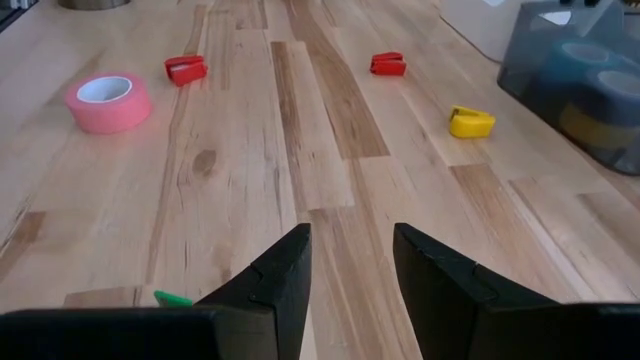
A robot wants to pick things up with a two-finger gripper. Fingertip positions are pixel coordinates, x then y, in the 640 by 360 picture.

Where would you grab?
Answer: [[156, 81], [217, 66]]

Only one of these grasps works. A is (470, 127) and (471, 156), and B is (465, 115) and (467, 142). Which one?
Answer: B

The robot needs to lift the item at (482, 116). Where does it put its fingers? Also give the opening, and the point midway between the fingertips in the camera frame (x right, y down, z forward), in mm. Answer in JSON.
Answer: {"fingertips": [[453, 104], [479, 150]], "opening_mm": 73, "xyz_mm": [132, -52, 310]}

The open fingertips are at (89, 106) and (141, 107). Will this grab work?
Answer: No

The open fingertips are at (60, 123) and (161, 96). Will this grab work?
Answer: Yes

